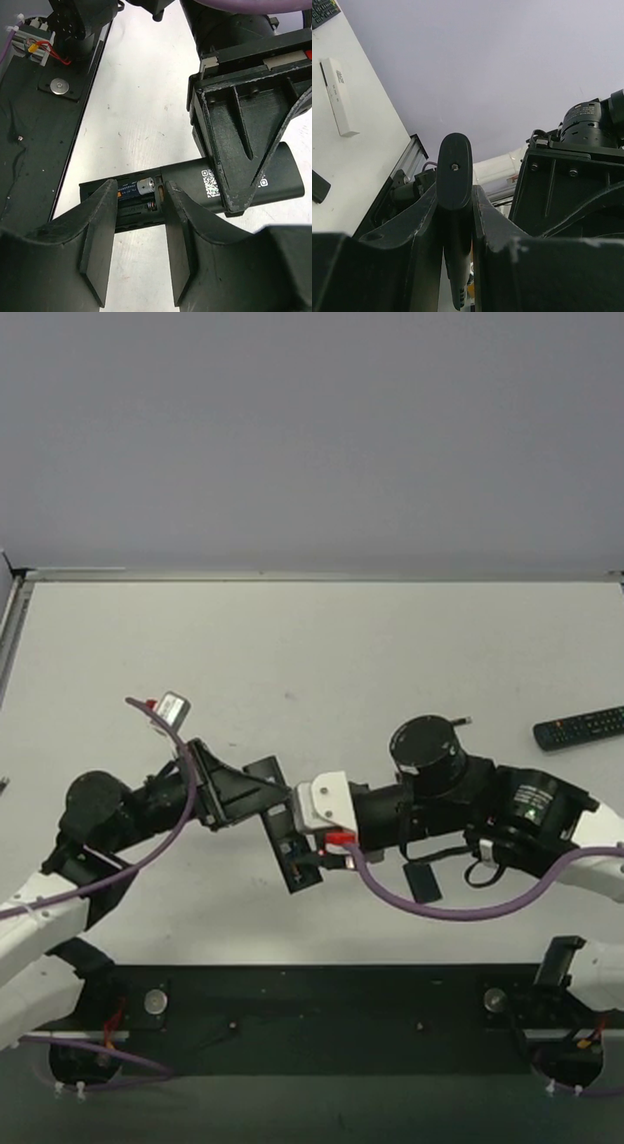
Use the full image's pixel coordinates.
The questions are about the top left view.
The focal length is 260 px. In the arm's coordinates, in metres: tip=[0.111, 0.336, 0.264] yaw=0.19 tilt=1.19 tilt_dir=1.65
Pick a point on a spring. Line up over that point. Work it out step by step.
Spring: pixel (149, 206)
Where the gripper would land: (130, 193)
Error right in the picture: about 0.013 m
Error up in the picture: about -0.008 m
Picture right, in the arm's axes = (cos(yaw), sin(yaw)) = (cos(0.19), sin(0.19)) = (0.982, 0.189)
Picture up, in the arm's axes = (-sin(yaw), cos(yaw)) = (-0.189, 0.982)
Move = error right * picture right + error up * picture up = 0.013 * (0.982, 0.189) + (-0.008) * (-0.189, 0.982) = (0.014, -0.005) m
Target = tip + move = (0.111, 0.336) + (0.014, -0.005) = (0.125, 0.331) m
Length of the move = sqrt(0.014^2 + (-0.005)^2) = 0.015 m
Lined up already (within 0.02 m)? 0.015 < 0.02, so yes
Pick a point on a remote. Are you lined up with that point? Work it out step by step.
Remote: pixel (280, 173)
Where the gripper would land: (130, 193)
Error right in the picture: about 0.092 m
Error up in the picture: about 0.012 m
Picture right, in the arm's axes = (cos(yaw), sin(yaw)) = (cos(0.19), sin(0.19)) = (0.982, 0.189)
Picture up, in the arm's axes = (-sin(yaw), cos(yaw)) = (-0.189, 0.982)
Move = error right * picture right + error up * picture up = 0.092 * (0.982, 0.189) + 0.012 * (-0.189, 0.982) = (0.088, 0.029) m
Target = tip + move = (0.111, 0.336) + (0.088, 0.029) = (0.199, 0.365) m
Length of the move = sqrt(0.088^2 + 0.029^2) = 0.093 m
Lined up (within 0.02 m)? 0.093 >= 0.02, so no
